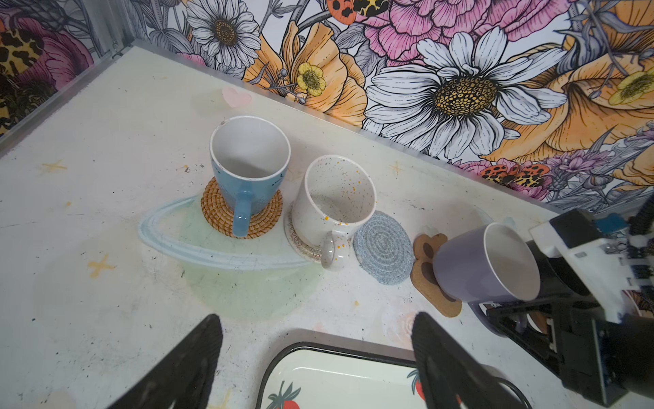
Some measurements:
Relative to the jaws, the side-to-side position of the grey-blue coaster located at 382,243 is 10 cm right.
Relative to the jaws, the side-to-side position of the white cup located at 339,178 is 3 cm right.
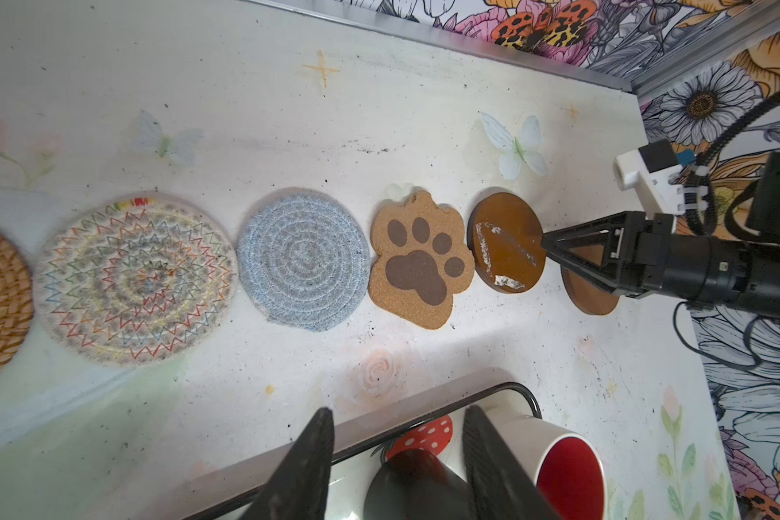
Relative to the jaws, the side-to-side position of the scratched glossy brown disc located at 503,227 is 12 cm right.
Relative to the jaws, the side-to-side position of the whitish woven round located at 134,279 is 17 cm left.
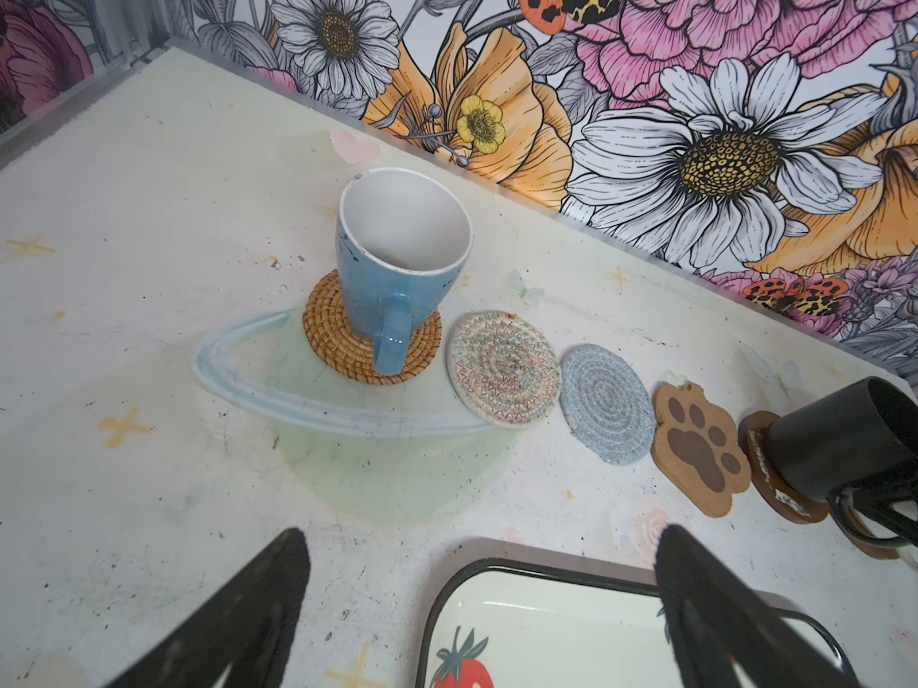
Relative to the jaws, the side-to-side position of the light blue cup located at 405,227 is 5 cm left.
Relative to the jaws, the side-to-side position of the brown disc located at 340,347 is 10 cm left.
